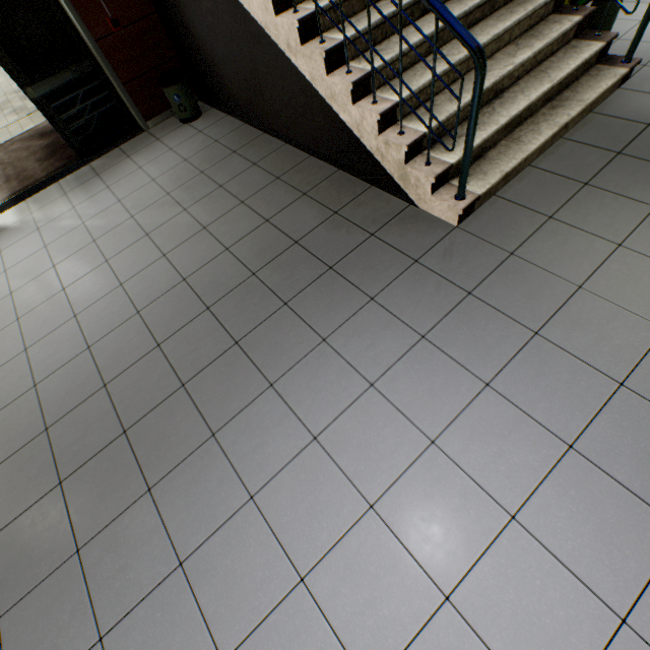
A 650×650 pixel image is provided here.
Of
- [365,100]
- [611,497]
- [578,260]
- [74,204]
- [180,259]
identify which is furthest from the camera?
[74,204]

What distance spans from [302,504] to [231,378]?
3.30ft

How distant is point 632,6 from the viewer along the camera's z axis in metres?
4.12

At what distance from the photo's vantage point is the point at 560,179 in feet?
9.18

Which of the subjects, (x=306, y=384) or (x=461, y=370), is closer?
(x=461, y=370)

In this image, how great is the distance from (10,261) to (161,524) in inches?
154

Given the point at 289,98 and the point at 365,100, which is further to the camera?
the point at 289,98

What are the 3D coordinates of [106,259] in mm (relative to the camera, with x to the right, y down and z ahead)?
(-2368, -709, 3516)

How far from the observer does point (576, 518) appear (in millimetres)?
1587

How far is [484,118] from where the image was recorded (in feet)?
9.48

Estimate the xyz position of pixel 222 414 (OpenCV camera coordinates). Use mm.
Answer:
(-710, 625, 2260)

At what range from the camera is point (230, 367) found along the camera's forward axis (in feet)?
8.07

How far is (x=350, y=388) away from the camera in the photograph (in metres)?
2.17

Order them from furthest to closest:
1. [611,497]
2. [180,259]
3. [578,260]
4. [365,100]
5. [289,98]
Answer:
1. [289,98]
2. [180,259]
3. [365,100]
4. [578,260]
5. [611,497]

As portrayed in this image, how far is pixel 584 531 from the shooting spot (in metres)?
1.55

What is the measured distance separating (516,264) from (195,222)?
3.12 meters

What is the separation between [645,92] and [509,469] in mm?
3984

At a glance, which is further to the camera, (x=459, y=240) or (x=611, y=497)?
(x=459, y=240)

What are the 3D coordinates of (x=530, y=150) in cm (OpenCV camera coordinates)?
(177, -150, 280)

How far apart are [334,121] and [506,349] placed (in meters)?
2.69

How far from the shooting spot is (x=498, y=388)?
1983 millimetres

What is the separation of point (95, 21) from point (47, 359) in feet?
14.3

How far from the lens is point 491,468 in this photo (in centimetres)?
177
